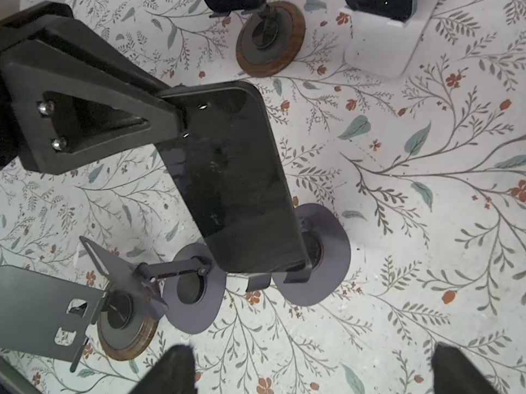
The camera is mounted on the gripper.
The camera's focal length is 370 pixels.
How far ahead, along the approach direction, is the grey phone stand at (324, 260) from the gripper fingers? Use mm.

193 millimetres.

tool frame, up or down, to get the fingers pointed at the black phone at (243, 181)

Down.

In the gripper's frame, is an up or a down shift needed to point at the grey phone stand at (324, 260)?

Down.

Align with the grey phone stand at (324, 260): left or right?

Right.

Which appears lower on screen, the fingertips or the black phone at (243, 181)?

The fingertips.

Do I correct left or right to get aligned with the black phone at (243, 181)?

Left.

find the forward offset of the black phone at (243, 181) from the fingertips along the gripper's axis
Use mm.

126 millimetres.

